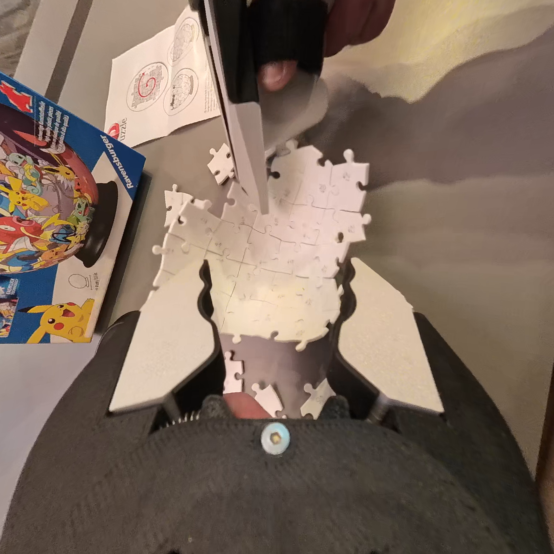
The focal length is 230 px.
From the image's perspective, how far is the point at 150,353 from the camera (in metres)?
0.071

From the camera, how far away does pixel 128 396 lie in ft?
0.198

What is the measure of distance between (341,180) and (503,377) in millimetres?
141

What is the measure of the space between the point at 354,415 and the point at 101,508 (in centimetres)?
6.2

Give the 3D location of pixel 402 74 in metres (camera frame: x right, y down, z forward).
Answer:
(0.091, -0.147, 0.169)

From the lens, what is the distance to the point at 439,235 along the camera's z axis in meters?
0.145

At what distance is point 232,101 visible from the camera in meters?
0.111

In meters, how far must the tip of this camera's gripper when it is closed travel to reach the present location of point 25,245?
0.200

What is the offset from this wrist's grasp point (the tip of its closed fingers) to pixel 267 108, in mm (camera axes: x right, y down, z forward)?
(-5, -82, -16)

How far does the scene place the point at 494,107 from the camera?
14.5 centimetres

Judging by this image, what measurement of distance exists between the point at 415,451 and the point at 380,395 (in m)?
0.014

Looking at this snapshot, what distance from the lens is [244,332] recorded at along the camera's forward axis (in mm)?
147

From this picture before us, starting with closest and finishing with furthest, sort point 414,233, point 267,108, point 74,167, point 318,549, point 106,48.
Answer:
point 318,549 < point 267,108 < point 414,233 < point 74,167 < point 106,48

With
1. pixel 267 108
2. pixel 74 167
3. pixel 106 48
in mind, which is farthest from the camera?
pixel 106 48

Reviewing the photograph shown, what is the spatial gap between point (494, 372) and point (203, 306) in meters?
0.156

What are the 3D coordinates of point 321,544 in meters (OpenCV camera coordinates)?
(0.007, 0.042, 0.037)

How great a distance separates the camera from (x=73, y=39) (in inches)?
14.12

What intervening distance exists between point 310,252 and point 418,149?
10.2 centimetres

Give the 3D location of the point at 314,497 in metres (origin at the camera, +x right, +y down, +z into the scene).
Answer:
(0.007, 0.039, 0.041)

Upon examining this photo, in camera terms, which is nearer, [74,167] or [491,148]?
[491,148]

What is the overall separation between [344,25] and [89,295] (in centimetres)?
27.4

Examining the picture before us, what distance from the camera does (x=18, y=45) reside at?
2.190 m

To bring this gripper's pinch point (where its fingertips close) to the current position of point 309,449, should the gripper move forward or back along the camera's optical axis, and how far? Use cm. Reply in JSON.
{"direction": "back", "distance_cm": 9.6}

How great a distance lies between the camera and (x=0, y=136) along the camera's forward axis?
0.163m

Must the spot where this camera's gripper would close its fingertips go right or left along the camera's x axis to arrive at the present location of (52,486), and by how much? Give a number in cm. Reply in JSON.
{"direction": "left", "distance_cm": 4.4}

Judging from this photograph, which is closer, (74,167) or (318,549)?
(318,549)

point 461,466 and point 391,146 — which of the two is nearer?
point 461,466
